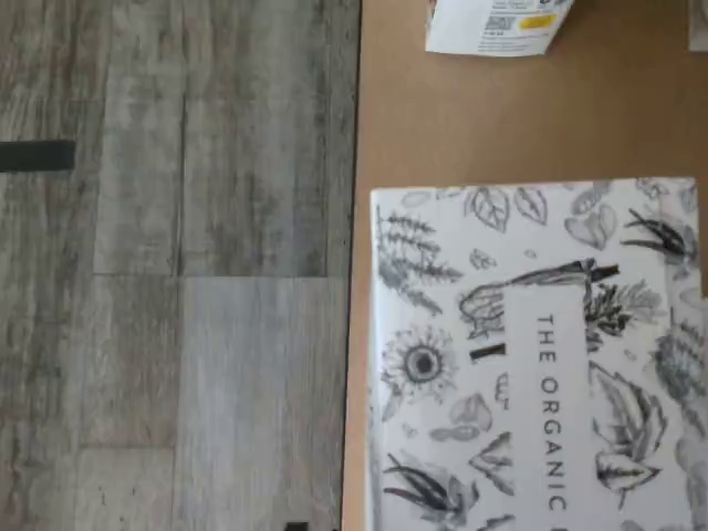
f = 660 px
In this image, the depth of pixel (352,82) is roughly 40.5 cm.
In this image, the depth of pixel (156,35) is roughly 41.0 cm.
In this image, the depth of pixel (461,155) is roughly 32.1 cm.
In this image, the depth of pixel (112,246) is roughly 39.1 cm.
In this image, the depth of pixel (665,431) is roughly 11.9 cm.
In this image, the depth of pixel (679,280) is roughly 12.6 cm.
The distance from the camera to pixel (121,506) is 37.0 cm.
